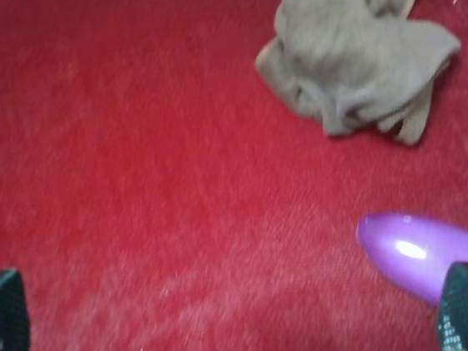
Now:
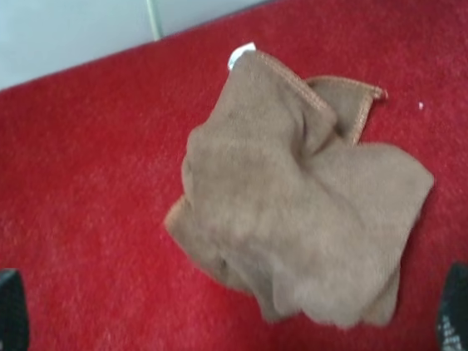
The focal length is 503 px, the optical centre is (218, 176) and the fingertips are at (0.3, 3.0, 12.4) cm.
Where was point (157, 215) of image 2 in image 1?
[246, 61]
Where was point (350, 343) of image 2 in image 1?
[385, 160]
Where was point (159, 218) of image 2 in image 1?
[247, 63]
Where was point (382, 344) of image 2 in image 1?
[410, 165]
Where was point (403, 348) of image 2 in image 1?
[426, 169]
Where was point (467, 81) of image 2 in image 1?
out of view
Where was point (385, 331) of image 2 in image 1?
[411, 156]
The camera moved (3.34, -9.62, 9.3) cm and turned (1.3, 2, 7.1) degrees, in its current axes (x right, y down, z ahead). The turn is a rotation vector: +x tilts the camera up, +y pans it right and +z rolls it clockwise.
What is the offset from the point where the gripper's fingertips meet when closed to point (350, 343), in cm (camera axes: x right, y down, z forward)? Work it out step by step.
Same point in image 1: (385, 160)
Lens distortion: small
Without the rotation = (385, 160) rotated by (-1.3, -2, -7.1) degrees = (363, 152)
Parallax in y = 152 - 343 = -191 px
Pixels from centre = 152 - 176 = -24 px
Depth = (focal length * move down - pixels from centre * move ahead) / parallax = (503 * (-9.62) - (-24) * 9.3) / (-191) = (-4838.86 - (-223.2)) / (-191) = -4615.66 / (-191) = 24.2 cm
Right of the camera = (x - centre x) * depth / focal length = (350 - 218) * 24.2 / 503 = 6.4 cm
Down from the camera = (y - centre y) * depth / focal length = (343 - 176) * 24.2 / 503 = 8.0 cm
Offset = (right, down, depth) - fingertips = (6.4, 8.0, 24.2) - (0.3, 3.0, 12.4) = (6.1, 5.0, 11.8) cm
Between the fingers? no
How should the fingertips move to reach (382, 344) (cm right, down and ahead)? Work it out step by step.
Same point in image 1: (410, 165)
Lens distortion: small
Without the rotation = (410, 165) rotated by (-1.3, -2, -7.1) degrees = (388, 154)
Parallax in y = 154 - 344 = -190 px
Pixels from centre = 154 - 176 = -22 px
Depth = (focal length * move down - pixels from centre * move ahead) / parallax = (503 * (-9.62) - (-22) * 9.3) / (-190) = (-4838.86 - (-204.6)) / (-190) = -4634.26 / (-190) = 24.4 cm
Right of the camera = (x - centre x) * depth / focal length = (382 - 218) * 24.4 / 503 = 8.0 cm
Down from the camera = (y - centre y) * depth / focal length = (344 - 176) * 24.4 / 503 = 8.1 cm
Offset = (right, down, depth) - fingertips = (8.0, 8.1, 24.4) - (0.3, 3.0, 12.4) = (7.7, 5.1, 12.0) cm
Between the fingers? no
